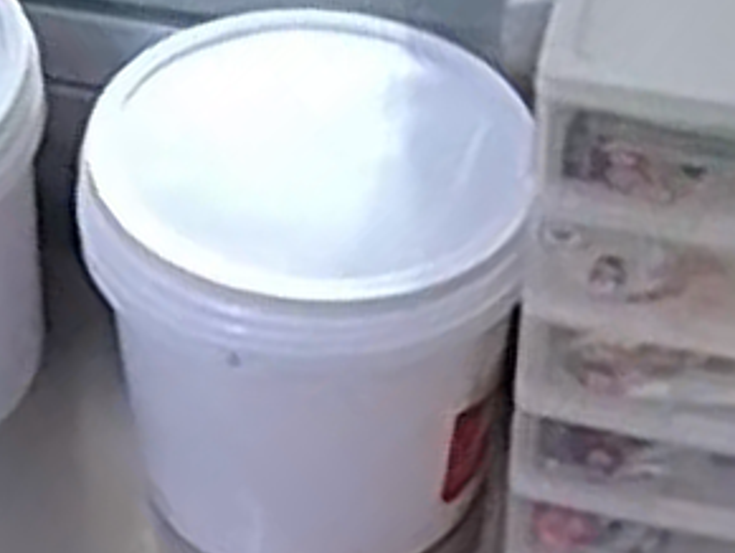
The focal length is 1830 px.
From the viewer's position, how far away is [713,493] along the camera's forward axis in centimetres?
80.6

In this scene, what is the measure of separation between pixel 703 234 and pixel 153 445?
272mm

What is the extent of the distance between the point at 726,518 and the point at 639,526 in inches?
1.72

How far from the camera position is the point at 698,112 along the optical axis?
2.169 feet

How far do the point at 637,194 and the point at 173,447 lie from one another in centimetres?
25.5

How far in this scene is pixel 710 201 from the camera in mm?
689

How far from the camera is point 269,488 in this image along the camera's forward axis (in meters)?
0.841

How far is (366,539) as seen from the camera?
2.831ft

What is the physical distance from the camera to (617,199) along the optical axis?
2.276 ft

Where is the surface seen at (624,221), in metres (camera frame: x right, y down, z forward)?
(0.097, -0.021, 0.698)

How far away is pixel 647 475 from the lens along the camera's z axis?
808 mm

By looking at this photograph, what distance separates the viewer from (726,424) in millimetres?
775

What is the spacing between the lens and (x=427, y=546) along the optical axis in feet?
2.852

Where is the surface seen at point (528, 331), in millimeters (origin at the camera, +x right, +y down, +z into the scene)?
(67, 22, 769)

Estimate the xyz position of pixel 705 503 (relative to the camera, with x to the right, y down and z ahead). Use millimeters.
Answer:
(148, 99, 814)
